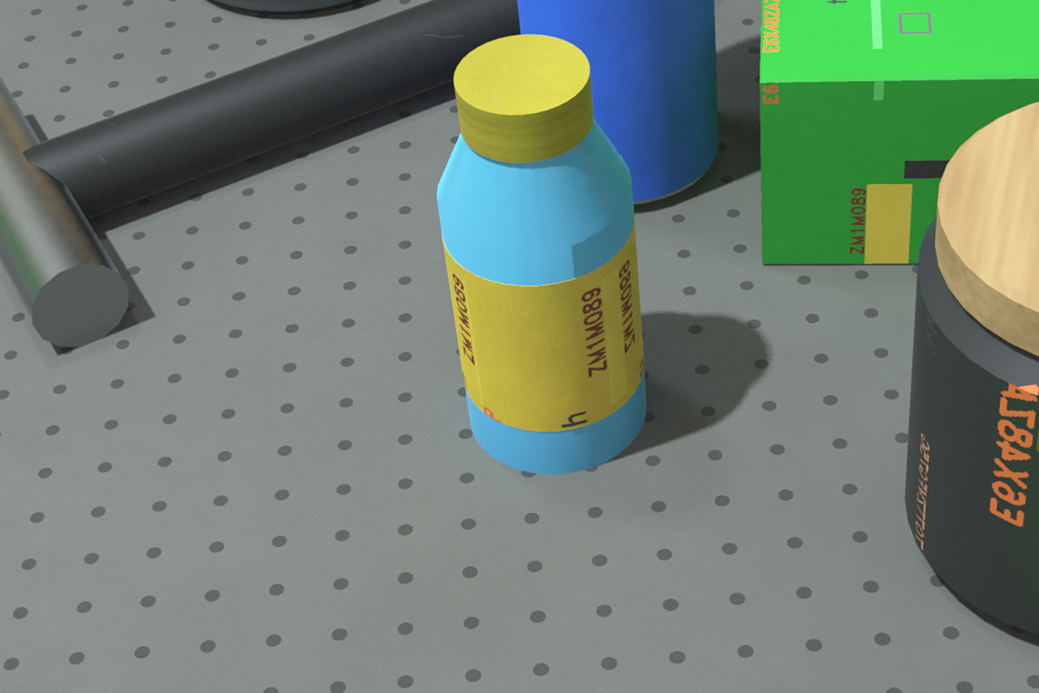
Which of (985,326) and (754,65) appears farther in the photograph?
(754,65)

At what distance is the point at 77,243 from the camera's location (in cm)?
54.9

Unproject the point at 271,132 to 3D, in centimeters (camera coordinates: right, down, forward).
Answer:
(-7.2, -6.2, 59.8)

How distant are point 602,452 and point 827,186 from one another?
95mm

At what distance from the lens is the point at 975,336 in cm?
41.4

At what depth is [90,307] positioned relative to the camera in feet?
1.805

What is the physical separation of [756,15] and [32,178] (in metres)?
0.228

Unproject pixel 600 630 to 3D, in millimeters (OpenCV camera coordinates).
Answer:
(18, 65, 469)

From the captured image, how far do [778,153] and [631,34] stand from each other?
0.161 ft

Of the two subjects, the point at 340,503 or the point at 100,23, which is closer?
the point at 340,503

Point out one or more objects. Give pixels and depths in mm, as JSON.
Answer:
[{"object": "bottle", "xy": [541, 261], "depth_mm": 459}]

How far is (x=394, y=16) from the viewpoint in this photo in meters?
0.614

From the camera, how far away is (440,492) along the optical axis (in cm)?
50.5

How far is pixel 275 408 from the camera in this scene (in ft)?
1.746

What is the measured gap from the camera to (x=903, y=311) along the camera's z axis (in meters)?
0.538

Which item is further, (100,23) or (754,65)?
(100,23)

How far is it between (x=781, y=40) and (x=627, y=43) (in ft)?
0.132

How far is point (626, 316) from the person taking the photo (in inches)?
19.09
